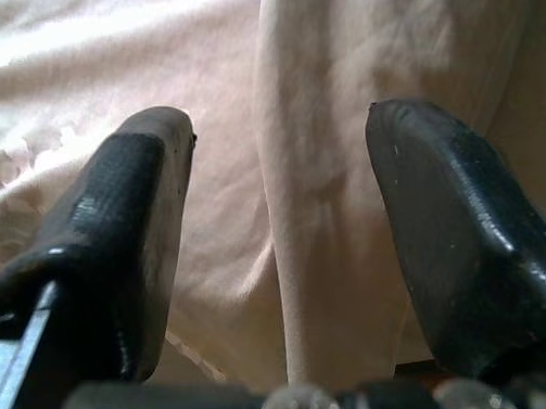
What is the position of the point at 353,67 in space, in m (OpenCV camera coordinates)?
(0.030, -0.051, 0.158)

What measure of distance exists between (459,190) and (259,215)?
0.10 metres

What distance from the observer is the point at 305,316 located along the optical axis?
0.15m

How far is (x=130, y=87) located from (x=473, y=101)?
15.0 cm

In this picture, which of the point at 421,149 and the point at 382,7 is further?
the point at 382,7

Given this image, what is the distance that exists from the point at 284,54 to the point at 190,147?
62 millimetres

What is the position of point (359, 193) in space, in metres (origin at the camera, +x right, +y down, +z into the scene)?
(0.030, -0.004, 0.150)

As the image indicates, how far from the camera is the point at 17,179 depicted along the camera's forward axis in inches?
6.83

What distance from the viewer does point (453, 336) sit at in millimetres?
66

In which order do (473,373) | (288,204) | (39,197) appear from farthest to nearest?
(39,197) → (288,204) → (473,373)

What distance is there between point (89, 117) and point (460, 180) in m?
0.15

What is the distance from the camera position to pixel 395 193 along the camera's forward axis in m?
0.08

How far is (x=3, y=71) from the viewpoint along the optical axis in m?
0.18

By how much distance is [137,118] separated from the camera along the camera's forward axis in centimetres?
8.2

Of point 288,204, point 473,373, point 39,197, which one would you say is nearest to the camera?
point 473,373

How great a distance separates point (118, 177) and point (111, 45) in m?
0.14

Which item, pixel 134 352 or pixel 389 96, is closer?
pixel 134 352

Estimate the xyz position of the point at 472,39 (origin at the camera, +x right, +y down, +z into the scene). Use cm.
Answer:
(8.9, -7.3, 18.8)

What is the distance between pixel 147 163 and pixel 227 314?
0.343 feet

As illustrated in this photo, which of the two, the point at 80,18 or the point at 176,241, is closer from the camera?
the point at 176,241

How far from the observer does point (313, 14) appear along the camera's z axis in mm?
160

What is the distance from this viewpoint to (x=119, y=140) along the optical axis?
0.07 meters

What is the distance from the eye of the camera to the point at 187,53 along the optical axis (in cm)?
16.8
